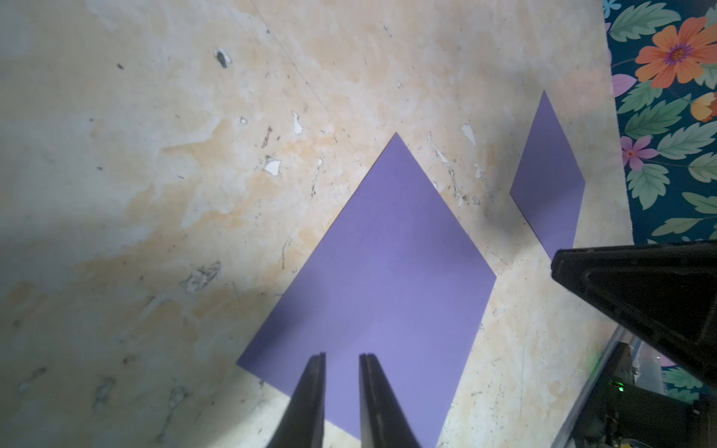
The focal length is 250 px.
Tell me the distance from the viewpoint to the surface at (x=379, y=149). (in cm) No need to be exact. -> about 15 cm
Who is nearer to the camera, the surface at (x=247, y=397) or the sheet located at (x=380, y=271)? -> the surface at (x=247, y=397)
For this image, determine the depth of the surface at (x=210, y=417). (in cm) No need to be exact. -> about 10 cm
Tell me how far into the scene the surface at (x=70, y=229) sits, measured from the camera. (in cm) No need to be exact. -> about 8 cm
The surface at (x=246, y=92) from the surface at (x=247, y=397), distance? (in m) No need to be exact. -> about 0.13 m
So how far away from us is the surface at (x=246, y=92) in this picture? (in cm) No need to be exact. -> about 11 cm
